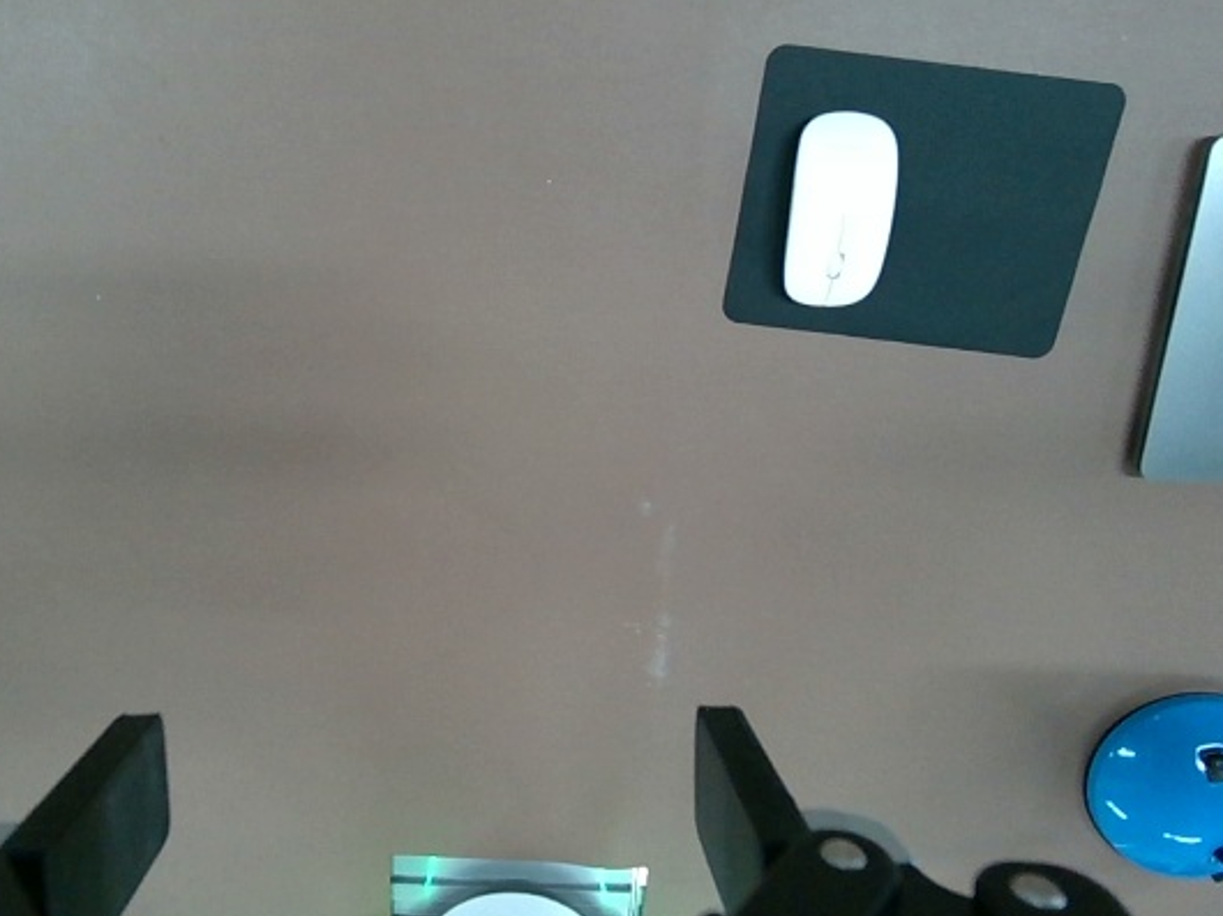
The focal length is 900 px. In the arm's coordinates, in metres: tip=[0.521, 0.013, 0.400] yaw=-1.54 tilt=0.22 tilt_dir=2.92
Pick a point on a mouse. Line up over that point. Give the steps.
Mouse: pixel (845, 171)
Spot straight below the gripper: (509, 292)
Gap right in the picture: about 0.192 m
Gap up in the picture: about 0.070 m
Picture right, in the arm's axes = (cos(yaw), sin(yaw)) = (cos(-1.54), sin(-1.54)) = (0.031, -1.000)
Picture up, in the arm's axes = (-sin(yaw), cos(yaw)) = (1.000, 0.031)
Move = gap right * picture right + gap up * picture up = 0.192 * (0.031, -1.000) + 0.070 * (1.000, 0.031) = (0.076, -0.190) m
Goal = tip + move = (0.521, 0.013) + (0.076, -0.190) = (0.597, -0.177) m
Length of the move = sqrt(0.076^2 + (-0.190)^2) = 0.205 m
Lined up before the move (within 0.02 m)? 0.205 >= 0.02, so no
